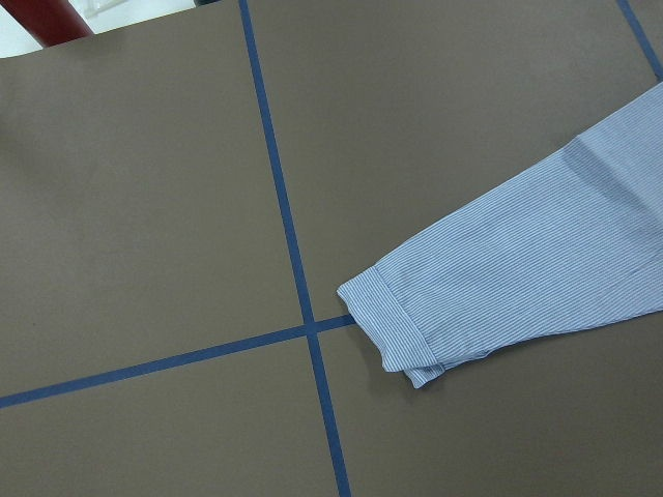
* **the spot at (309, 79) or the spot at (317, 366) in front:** spot at (317, 366)
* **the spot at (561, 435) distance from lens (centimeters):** 40.3
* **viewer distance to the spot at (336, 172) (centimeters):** 48.9
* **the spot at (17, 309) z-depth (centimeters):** 48.0
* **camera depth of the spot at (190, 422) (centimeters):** 43.5
